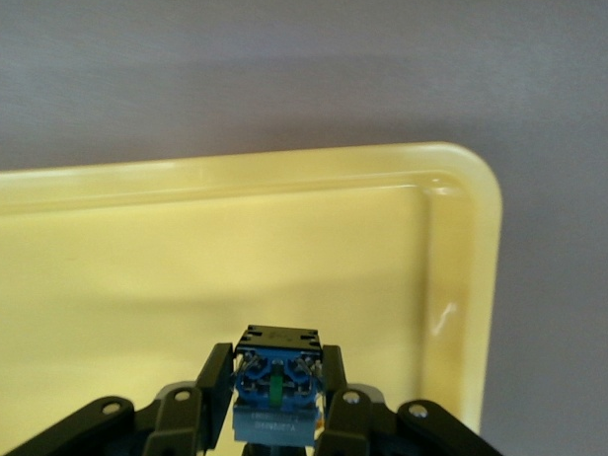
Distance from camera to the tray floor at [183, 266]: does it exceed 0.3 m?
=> no
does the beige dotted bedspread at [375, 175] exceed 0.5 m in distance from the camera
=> This photo doesn't show any beige dotted bedspread.
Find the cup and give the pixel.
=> I don't see the cup anywhere in the frame.
